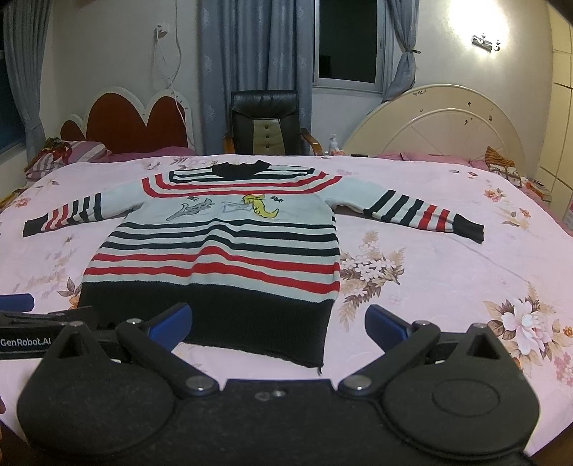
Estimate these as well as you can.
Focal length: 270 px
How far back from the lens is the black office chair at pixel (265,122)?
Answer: 1.54 m
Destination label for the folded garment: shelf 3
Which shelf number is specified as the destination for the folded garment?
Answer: The specified destination is shelf 3.
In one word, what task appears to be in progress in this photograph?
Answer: Folding
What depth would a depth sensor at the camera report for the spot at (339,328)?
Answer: 0.29 m
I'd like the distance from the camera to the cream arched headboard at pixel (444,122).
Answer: 1.62 m
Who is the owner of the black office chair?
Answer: The photograph cannot tell.
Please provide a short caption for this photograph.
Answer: Striped shirt spread before robotic grippers
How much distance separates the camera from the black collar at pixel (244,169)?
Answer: 0.66 m
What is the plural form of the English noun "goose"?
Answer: The plural form of "goose" is "geese".
